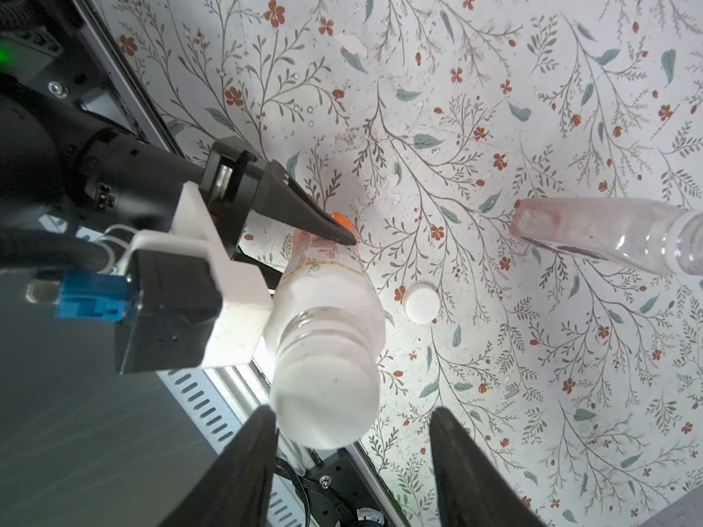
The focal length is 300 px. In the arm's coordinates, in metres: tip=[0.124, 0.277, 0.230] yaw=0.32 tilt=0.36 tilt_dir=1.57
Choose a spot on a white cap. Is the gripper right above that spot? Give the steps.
White cap: pixel (422, 302)
Going straight down, the gripper lands at: (349, 401)
Gap right in the picture ≈ 0.099 m
Gap up in the picture ≈ -0.021 m, after correcting for the viewing angle (in raw pixels, the point is above the landing spot)
Picture right, in the arm's axes = (cos(yaw), sin(yaw)) = (cos(0.32), sin(0.32)) = (0.949, 0.315)
Picture up, in the arm's axes = (-sin(yaw), cos(yaw)) = (-0.315, 0.949)
Move = gap right × picture right + gap up × picture up = 0.099 × (0.949, 0.315) + (-0.021) × (-0.315, 0.949) = (0.101, 0.011) m
New position = tip + move = (0.124, 0.277) + (0.101, 0.011) = (0.225, 0.288) m
Distance to move = √(0.101² + 0.011²) = 0.102 m
Lined up (within 0.02 m)? 0.102 ≥ 0.02, so no
